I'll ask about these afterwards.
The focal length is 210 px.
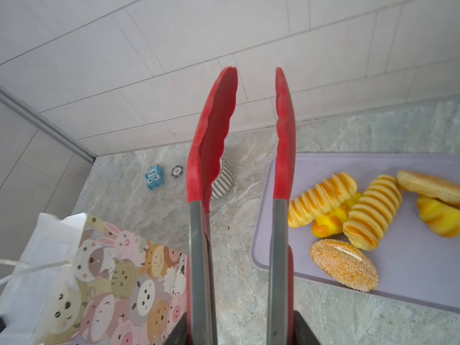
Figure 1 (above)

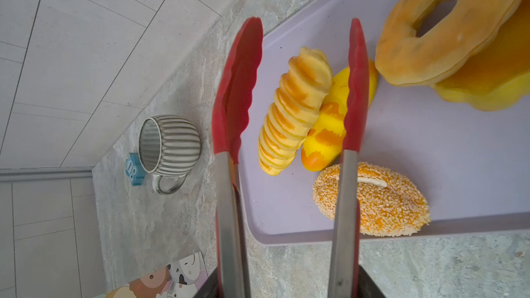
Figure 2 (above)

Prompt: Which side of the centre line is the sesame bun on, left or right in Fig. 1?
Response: right

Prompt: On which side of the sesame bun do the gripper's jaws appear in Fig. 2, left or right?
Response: left

